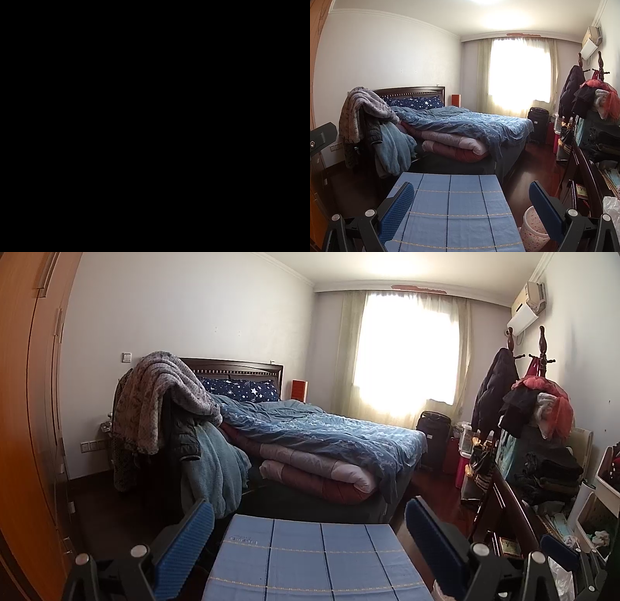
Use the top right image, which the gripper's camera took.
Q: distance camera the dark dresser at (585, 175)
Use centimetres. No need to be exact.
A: About 60 centimetres.
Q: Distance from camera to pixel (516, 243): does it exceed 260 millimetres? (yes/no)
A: Yes.
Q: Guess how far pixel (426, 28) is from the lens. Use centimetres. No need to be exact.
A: About 254 centimetres.
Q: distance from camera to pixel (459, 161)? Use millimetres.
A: About 953 millimetres.
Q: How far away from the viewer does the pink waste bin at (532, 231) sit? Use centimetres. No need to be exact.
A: About 44 centimetres.
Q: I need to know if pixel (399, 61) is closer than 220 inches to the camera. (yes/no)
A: Yes.
